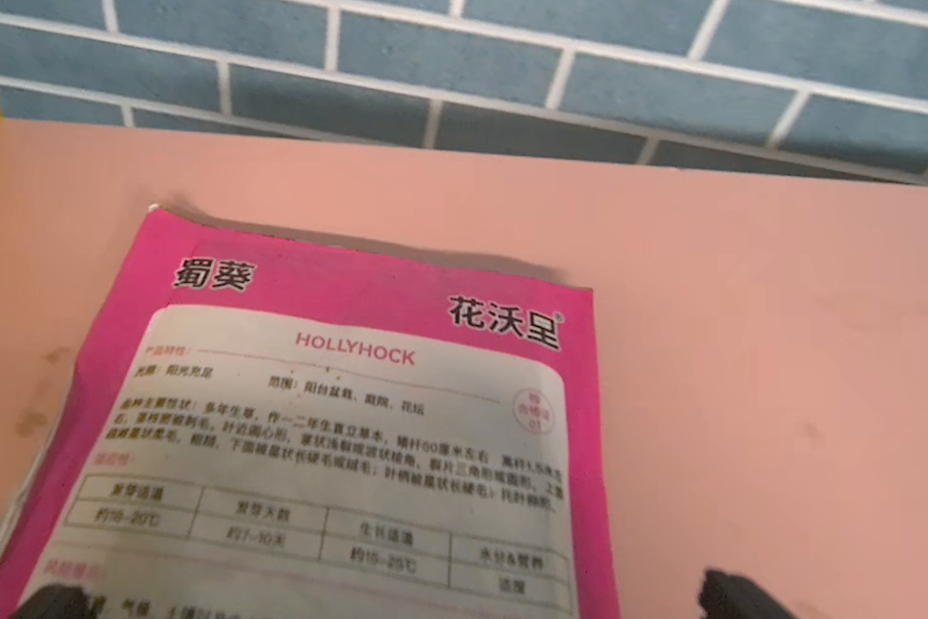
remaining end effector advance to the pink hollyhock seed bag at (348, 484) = 2 cm.
